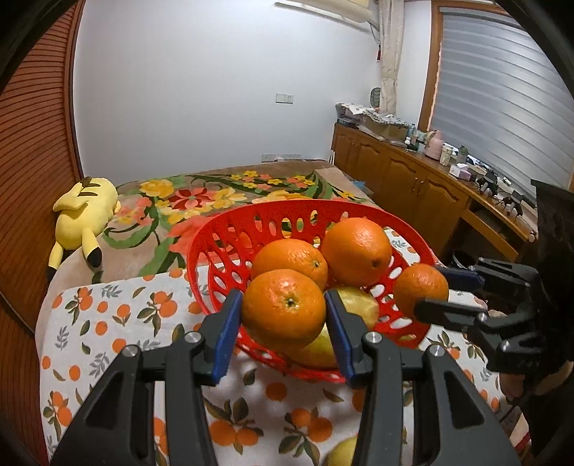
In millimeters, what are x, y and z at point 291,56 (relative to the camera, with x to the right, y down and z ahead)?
(57, -1634, 1480)

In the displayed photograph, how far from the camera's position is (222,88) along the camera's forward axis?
4.898 ft

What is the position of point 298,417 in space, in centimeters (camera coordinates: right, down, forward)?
(1.3, 16.8, 15.5)

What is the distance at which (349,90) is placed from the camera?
185.1 cm

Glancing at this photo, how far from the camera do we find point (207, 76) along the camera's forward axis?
1.378 meters

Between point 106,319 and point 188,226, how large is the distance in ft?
2.174

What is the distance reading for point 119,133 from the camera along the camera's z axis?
1340 mm

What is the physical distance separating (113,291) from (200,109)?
1824mm

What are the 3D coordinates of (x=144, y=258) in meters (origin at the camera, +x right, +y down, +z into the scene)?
(-0.476, 0.069, 0.634)

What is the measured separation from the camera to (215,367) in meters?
0.067

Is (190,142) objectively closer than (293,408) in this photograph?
No

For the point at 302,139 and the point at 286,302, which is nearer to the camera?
the point at 286,302

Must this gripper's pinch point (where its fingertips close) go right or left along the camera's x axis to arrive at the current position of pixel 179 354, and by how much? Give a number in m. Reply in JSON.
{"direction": "left", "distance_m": 0.038}

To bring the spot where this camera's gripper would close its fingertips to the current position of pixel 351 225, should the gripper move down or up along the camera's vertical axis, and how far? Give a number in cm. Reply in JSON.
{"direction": "up", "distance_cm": 4.8}

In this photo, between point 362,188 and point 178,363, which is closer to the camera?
point 178,363

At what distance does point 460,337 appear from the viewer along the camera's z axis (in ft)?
0.736

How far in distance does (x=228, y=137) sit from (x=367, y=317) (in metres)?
1.980

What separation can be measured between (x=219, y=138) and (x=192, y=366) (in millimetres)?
2035

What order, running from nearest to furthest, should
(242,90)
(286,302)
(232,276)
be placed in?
1. (286,302)
2. (232,276)
3. (242,90)

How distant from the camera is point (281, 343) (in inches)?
3.76

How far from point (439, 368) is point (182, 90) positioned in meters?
2.037

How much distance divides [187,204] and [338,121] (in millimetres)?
1809

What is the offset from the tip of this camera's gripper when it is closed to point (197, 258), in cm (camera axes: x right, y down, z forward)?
(-7.5, -1.7, 4.7)

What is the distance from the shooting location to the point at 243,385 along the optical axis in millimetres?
177

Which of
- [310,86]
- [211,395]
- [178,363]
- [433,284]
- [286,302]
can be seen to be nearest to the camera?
[178,363]

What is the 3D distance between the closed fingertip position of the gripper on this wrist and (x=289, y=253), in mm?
87

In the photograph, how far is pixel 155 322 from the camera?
21.3 cm
